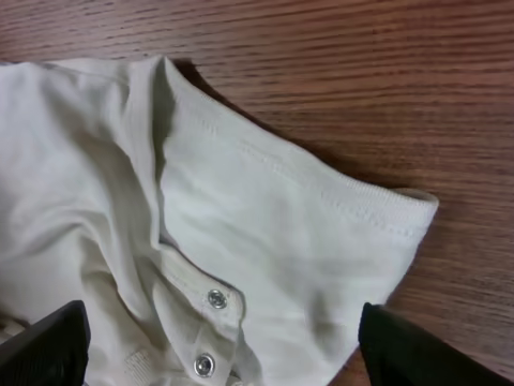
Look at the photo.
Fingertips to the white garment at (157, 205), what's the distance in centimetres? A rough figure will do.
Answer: 8
